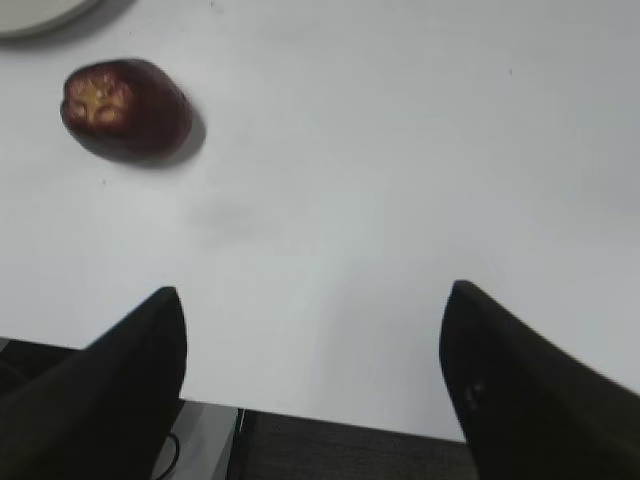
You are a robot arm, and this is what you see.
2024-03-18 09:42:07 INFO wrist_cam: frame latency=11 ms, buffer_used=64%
Question: is the camera less than 50 cm away from the dark red apple seen at (125,109)
Write 1 for yes and 0 for no.
Answer: 1

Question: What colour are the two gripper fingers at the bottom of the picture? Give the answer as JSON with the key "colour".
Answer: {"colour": "black"}

Question: i need the depth for the spot at (207,29)
Give it in centimetres. Just the number.
Answer: 35.9

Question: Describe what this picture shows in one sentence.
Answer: A dark red apple lies on a mostly empty white tabletop near the edge of a pale dish, with two black gripper fingers reaching in from the bottom.

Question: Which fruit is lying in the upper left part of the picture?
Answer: An apple

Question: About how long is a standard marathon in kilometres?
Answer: About 42 kilometres

Question: Distance to the spot at (231,368) exceeds distance to the spot at (511,415) by how much in centimetres? Just the number.
Answer: 26.3

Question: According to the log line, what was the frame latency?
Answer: The frame latency was 11 ms.

